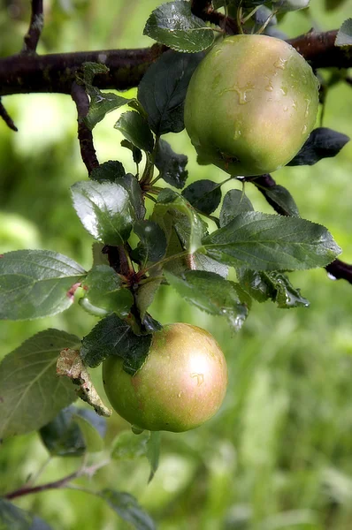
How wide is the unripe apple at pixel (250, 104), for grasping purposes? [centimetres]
6.6 cm
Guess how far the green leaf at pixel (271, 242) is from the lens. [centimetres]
46.8 cm
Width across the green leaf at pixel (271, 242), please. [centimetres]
2.6 cm
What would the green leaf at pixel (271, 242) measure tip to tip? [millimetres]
66 mm
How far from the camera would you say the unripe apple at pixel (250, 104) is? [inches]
18.8 in
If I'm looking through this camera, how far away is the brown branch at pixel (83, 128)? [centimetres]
51.8 cm
